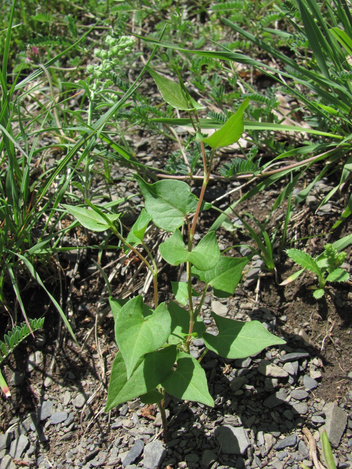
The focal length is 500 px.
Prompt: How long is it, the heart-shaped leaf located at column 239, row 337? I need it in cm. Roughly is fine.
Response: Maybe 4 centimeters.

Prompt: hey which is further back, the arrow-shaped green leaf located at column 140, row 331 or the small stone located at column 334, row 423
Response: It's the small stone.

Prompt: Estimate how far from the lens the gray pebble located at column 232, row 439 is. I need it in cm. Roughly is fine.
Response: Roughly 23 centimeters.

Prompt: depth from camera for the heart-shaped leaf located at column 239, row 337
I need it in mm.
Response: The depth is 213 millimeters.

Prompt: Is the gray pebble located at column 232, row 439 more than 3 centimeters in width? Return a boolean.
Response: False

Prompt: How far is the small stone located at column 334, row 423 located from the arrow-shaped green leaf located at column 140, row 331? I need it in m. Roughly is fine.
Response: About 0.11 meters, straight-line.

